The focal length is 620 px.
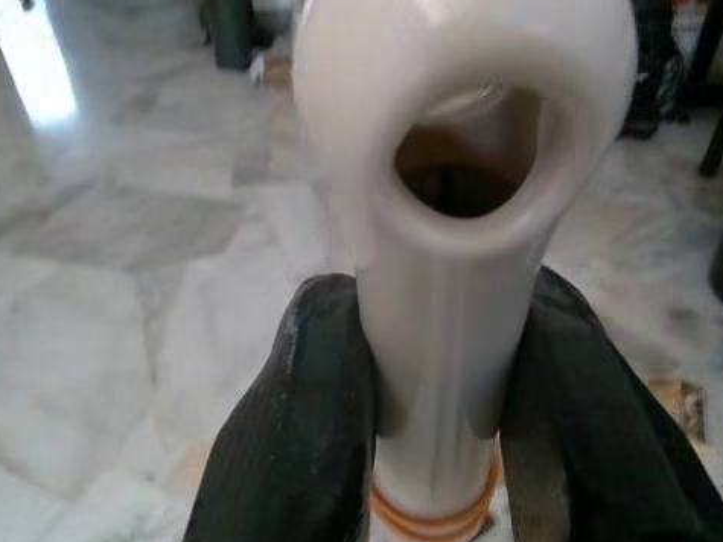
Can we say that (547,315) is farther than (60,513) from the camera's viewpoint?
No

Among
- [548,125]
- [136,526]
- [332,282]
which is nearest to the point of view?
[548,125]

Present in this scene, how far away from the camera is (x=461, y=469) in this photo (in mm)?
97

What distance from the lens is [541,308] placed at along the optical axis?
82 mm

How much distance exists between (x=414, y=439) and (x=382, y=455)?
0.40 inches

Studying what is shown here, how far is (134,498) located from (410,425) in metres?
0.945

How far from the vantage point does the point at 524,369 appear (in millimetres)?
79

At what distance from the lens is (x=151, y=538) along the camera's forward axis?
34.42 inches

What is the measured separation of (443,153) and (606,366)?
32 mm

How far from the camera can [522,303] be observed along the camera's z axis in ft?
0.236

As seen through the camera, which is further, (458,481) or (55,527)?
(55,527)

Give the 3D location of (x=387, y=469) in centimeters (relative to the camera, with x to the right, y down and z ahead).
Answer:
(0.4, 3.2, 9.9)

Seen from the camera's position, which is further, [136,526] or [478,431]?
[136,526]

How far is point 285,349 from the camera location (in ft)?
0.251

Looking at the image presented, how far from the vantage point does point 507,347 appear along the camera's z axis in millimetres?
76

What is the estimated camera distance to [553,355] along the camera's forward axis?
74 mm

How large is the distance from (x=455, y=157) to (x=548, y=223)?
1.2 centimetres

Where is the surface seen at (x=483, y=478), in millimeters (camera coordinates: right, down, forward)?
(20, 34, 103)

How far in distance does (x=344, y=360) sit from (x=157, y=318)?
118.3 centimetres

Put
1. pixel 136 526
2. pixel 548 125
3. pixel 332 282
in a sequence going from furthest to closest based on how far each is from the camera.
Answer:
pixel 136 526, pixel 332 282, pixel 548 125

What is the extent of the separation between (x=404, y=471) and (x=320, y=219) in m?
1.362

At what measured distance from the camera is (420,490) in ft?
0.333

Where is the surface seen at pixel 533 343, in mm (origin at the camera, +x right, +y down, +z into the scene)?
(22, 9, 78)
